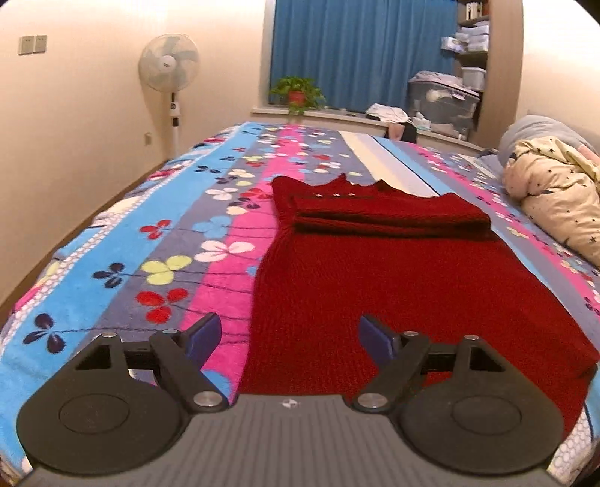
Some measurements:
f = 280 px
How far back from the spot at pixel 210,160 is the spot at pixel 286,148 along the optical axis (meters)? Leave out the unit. 0.225
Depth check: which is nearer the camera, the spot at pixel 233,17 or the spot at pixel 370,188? spot at pixel 370,188
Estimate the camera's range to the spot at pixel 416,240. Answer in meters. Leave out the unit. 0.450
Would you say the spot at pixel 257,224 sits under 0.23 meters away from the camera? Nope
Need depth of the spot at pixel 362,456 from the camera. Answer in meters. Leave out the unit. 0.042
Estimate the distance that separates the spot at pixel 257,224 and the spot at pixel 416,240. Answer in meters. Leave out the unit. 0.275
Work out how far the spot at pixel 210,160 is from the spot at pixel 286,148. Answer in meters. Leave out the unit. 0.335
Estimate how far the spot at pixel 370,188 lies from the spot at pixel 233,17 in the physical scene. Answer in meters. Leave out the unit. 1.916
